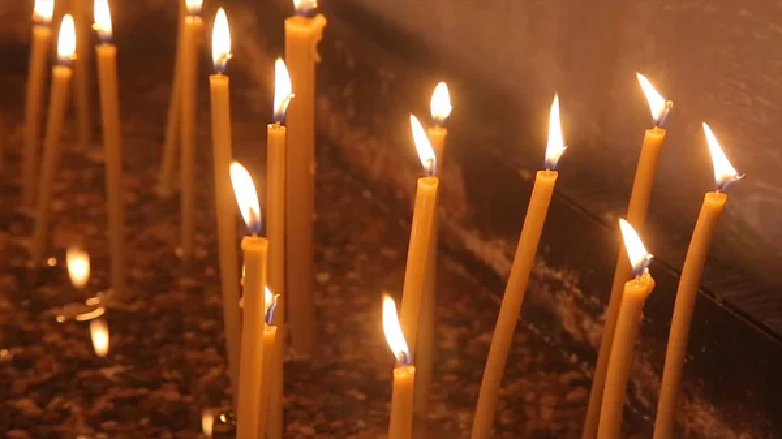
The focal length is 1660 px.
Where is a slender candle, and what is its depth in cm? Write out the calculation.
Position in the image: (224, 192)
Edges: (220, 8), (232, 395)
Size in pixels = sqrt((232 - 220)^2 + (395 - 8)^2) = 387 px
Physical size ≈ 15.8 cm
Depth = focal length * physical size / size in pixels = 1660 * 15.8 / 387 = 67.8 cm
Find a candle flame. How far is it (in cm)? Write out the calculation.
Position in the image: (554, 136)
Edges: (553, 168), (555, 94)
Size in pixels = sqrt((555 - 553)^2 + (168 - 94)^2) = 74 px
Physical size ≈ 2.6 cm
Depth = focal length * physical size / size in pixels = 1660 * 2.6 / 74 = 58.3 cm
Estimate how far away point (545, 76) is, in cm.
76.9
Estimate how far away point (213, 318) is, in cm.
74.7
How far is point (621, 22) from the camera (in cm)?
71.5
